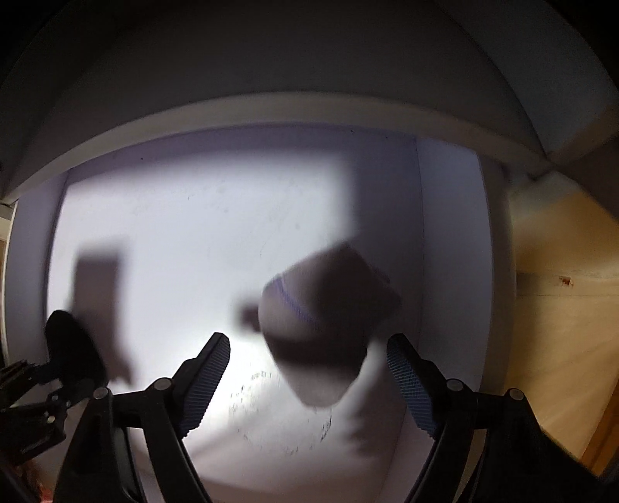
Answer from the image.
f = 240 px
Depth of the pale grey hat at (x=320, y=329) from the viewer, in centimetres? Around 15.8 centimetres
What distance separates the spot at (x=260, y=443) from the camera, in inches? Around 5.8 inches
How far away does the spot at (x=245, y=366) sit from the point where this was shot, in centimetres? Around 15.6 centimetres
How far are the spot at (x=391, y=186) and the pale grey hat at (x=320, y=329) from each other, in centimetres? Around 12.0 centimetres
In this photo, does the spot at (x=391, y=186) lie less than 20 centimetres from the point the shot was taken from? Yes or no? Yes
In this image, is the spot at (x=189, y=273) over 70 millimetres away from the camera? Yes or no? Yes
